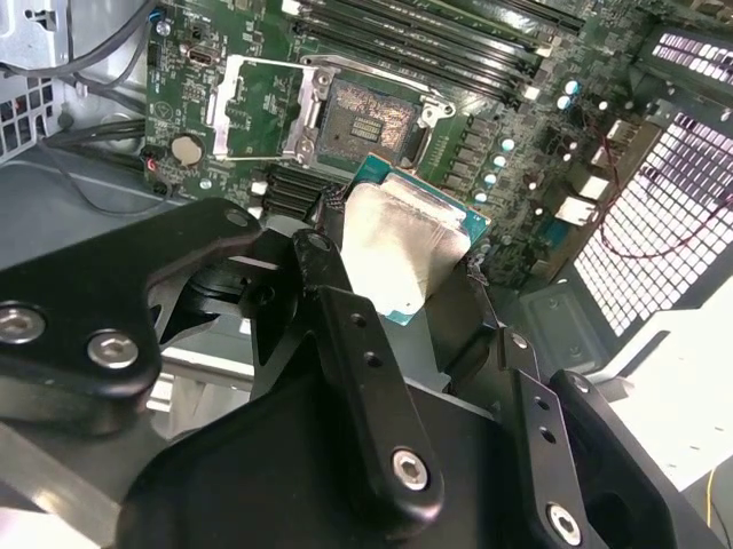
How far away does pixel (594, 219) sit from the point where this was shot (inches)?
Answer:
11.9 in
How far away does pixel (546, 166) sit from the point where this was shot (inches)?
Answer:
12.3 in
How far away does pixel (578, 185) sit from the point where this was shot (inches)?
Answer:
11.7 in
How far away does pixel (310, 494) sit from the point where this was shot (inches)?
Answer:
2.4 in
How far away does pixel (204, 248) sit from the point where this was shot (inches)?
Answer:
3.5 in
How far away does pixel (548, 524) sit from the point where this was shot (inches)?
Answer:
2.5 in
